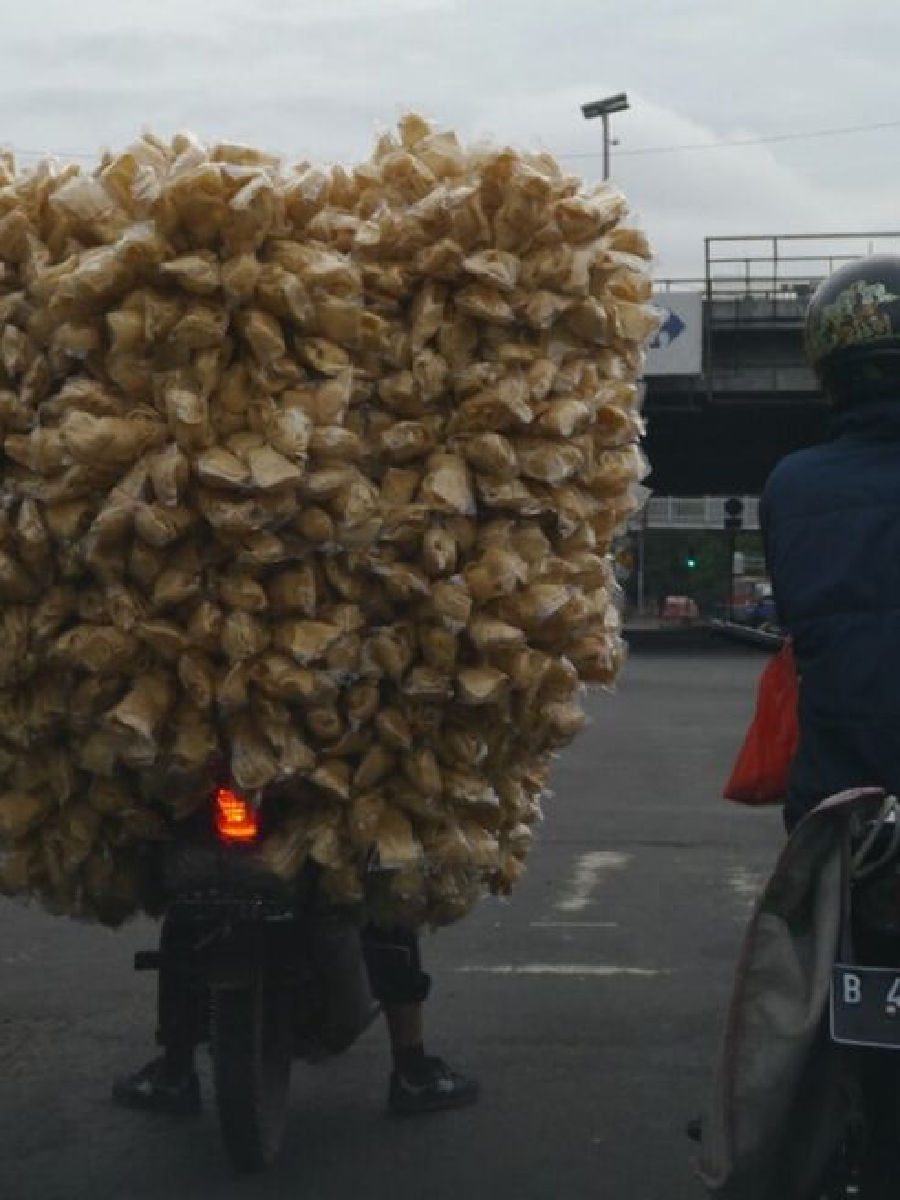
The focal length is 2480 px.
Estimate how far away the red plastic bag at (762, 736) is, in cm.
497.3
